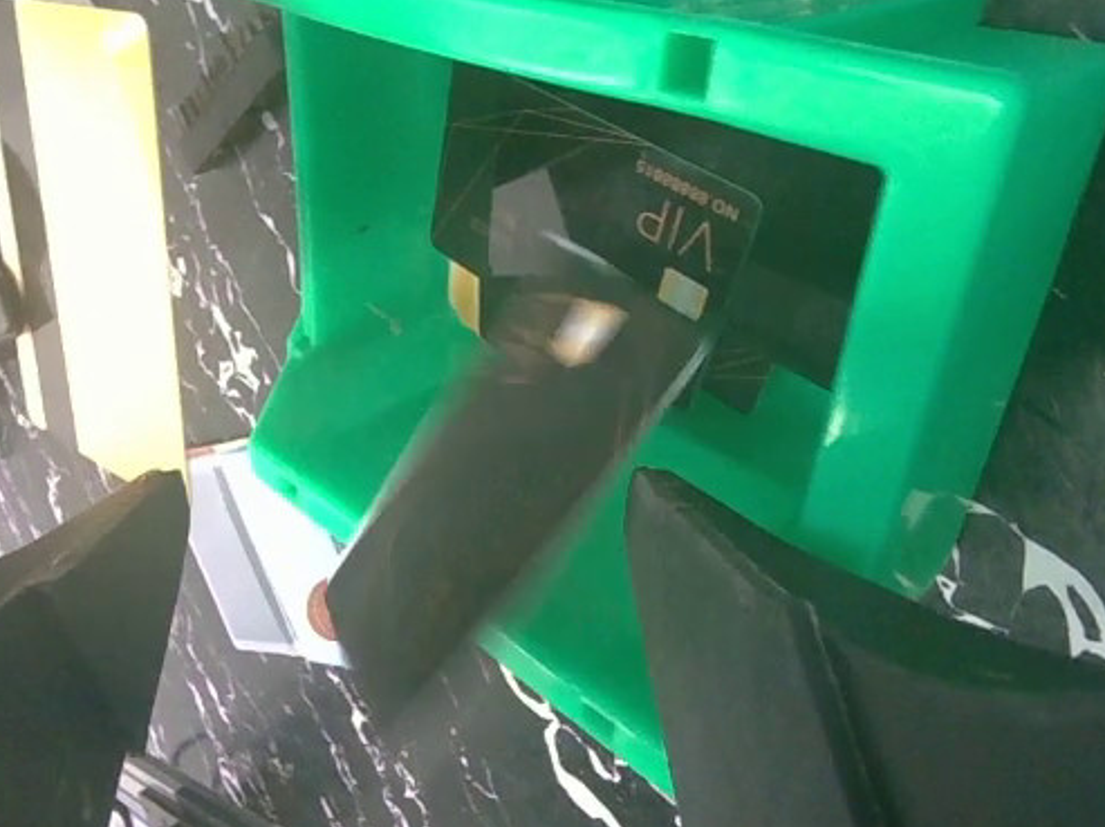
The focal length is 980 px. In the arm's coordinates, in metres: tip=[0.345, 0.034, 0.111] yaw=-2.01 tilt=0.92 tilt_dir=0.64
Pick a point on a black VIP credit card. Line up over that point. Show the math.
Black VIP credit card: at (545, 420)
Spot straight below the gripper: (530, 425)
Offset right in the image ≈ 0.001 m
Offset up in the image ≈ 0.000 m
Image right, in the arm's axes = (cos(yaw), sin(yaw)) = (cos(-2.01), sin(-2.01)) = (-0.425, -0.905)
Image up, in the arm's axes = (-sin(yaw), cos(yaw)) = (0.905, -0.425)
Move = offset right · image right + offset up · image up = 0.001 · (-0.425, -0.905) + 0.000 · (0.905, -0.425) = (0.000, -0.001) m
Goal = tip + move = (0.345, 0.034) + (0.000, -0.001) = (0.345, 0.033) m
Length of the move = √(0.000² + (-0.001)²) = 0.001 m
Lined up before moving (within 0.02 m)? 0.001 < 0.02, so yes
